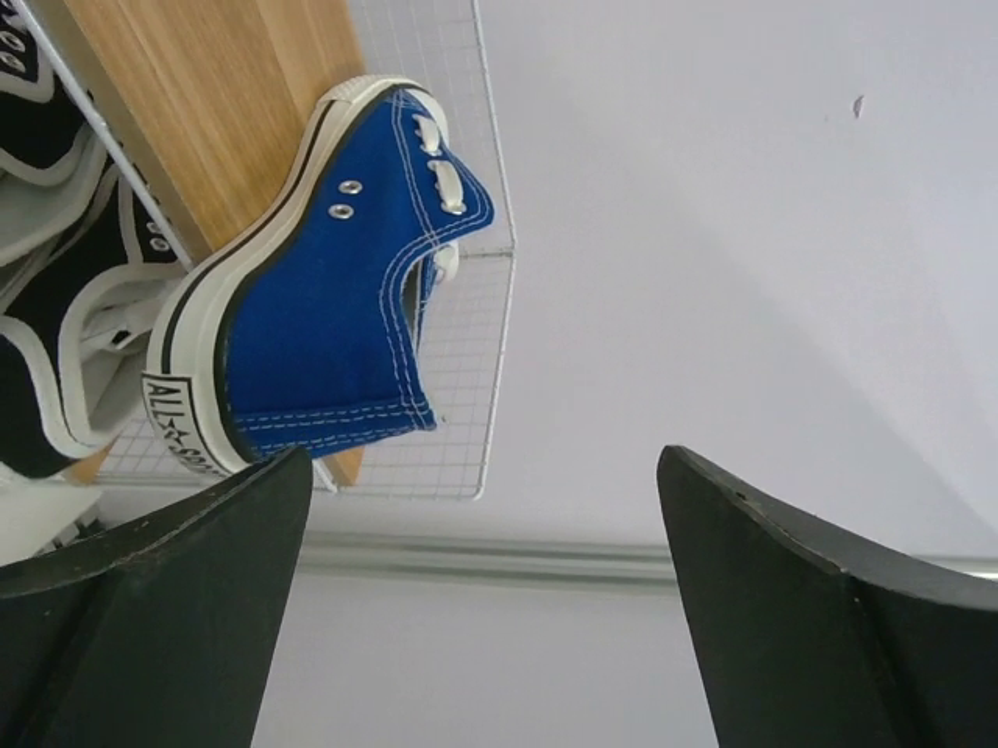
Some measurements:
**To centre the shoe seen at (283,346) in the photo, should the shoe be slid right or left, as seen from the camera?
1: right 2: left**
1

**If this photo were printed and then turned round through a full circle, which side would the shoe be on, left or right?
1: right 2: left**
2

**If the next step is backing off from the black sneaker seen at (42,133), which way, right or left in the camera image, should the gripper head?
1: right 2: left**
1

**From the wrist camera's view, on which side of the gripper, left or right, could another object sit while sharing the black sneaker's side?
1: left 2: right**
1

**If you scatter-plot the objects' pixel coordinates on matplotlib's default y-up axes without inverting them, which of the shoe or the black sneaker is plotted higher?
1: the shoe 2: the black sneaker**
1

